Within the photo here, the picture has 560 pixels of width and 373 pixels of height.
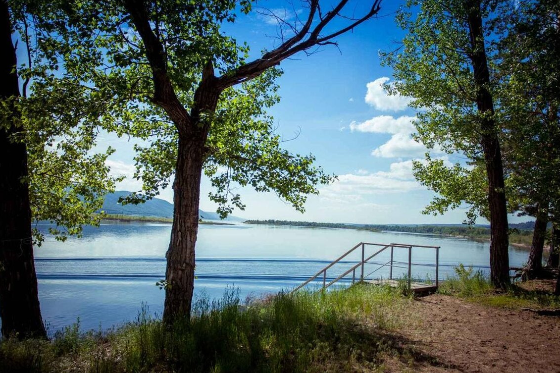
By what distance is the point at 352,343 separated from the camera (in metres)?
4.91

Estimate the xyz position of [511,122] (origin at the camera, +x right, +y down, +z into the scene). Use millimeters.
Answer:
(6563, -1806, 9688)

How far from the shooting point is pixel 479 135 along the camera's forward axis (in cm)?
1023

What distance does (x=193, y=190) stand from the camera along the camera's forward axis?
5.61m

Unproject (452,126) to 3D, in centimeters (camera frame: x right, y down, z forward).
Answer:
(515, -180, 1022)

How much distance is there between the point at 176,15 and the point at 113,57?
4.12 ft

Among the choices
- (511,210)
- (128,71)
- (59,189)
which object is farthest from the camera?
(511,210)

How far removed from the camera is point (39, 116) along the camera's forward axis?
5.06 m

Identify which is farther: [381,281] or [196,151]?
[381,281]

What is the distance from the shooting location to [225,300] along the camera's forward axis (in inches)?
253

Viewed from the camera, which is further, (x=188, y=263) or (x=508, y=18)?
(x=508, y=18)

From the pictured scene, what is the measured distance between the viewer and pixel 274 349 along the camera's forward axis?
4.39m

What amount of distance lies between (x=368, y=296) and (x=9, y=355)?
6.49 metres

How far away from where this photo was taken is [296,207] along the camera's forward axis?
7116mm

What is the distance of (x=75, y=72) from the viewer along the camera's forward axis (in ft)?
18.3

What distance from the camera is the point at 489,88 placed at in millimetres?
9795

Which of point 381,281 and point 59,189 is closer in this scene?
point 59,189

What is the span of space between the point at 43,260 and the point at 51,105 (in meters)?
25.6

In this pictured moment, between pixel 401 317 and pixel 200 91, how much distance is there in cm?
573

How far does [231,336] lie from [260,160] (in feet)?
9.93

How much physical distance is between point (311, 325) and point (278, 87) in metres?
5.15

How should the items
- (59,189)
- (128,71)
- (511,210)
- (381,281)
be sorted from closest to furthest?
(128,71)
(59,189)
(381,281)
(511,210)

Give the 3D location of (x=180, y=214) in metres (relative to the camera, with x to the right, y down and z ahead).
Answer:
(-1.59, 0.45, 5.50)
